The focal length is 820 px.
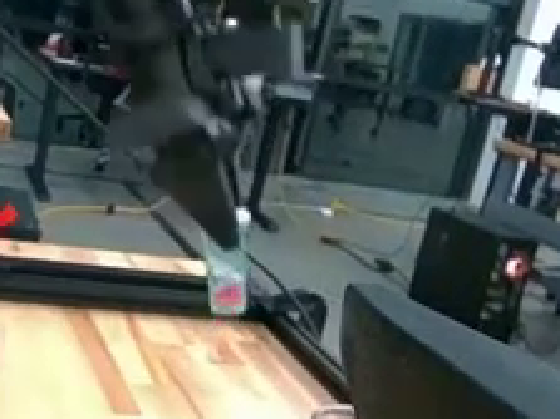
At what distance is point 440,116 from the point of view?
553.0 cm

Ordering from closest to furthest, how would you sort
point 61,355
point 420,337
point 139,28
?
point 420,337
point 139,28
point 61,355

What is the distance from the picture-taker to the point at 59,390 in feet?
1.904

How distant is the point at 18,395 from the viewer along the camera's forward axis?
1.826 ft

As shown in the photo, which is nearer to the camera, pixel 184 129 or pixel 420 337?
pixel 420 337

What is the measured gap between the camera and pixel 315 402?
0.682 metres

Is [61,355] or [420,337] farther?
[61,355]

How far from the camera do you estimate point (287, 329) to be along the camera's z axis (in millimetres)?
798

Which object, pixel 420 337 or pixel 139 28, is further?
pixel 139 28

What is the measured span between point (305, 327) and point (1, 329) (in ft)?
0.987

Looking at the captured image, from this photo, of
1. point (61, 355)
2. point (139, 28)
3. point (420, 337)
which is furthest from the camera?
point (61, 355)

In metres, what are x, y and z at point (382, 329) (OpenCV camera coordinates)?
(0.011, 0.014, 0.099)

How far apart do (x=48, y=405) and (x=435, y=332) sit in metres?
0.510

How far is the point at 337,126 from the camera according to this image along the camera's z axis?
212.49 inches

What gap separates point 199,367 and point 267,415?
8.0cm

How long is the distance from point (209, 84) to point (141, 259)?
0.433 metres

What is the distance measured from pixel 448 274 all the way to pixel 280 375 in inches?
131.72

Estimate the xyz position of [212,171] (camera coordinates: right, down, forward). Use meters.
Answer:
(-0.043, -0.023, 0.508)

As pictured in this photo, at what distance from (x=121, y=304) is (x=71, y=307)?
5.1 cm

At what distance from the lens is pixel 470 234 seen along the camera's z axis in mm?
3901

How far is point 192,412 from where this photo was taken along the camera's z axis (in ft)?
1.984

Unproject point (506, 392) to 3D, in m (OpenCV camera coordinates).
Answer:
(0.020, 0.017, 0.080)

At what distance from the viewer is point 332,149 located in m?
5.420
